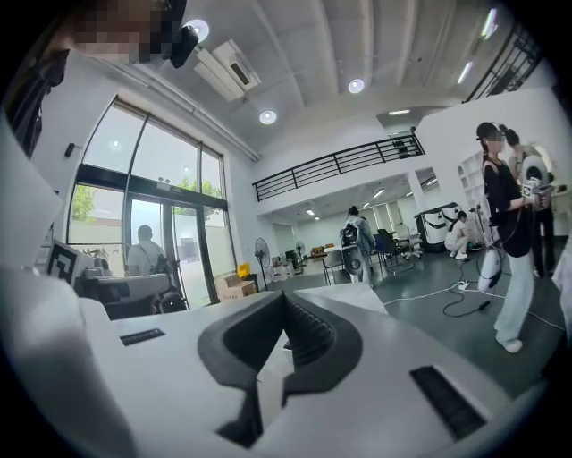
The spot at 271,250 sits 16.5 ft from the camera.
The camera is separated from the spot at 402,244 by 7.5 ft.
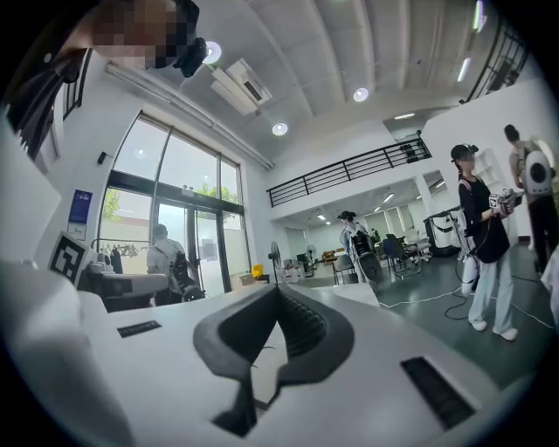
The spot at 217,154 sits 11.8 ft from the camera.
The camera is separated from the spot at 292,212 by 15.0 ft.
